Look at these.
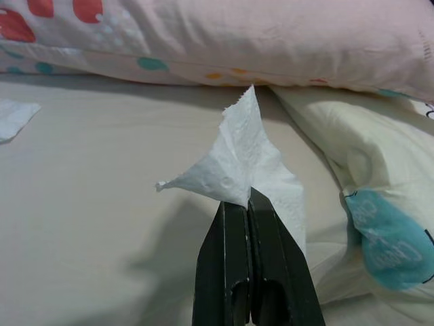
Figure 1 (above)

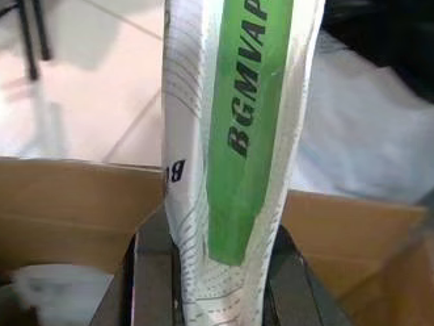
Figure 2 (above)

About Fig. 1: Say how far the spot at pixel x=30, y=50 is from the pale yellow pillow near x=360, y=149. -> 32.8 centimeters.
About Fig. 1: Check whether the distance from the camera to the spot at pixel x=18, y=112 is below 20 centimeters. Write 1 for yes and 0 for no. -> 0
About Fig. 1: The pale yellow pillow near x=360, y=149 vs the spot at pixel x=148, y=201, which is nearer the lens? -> The spot at pixel x=148, y=201.
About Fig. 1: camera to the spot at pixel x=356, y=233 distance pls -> 25.8 centimeters.
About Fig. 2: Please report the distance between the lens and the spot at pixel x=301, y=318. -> 7.2 centimeters.
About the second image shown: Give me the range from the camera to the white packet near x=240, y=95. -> 7.0 centimeters.
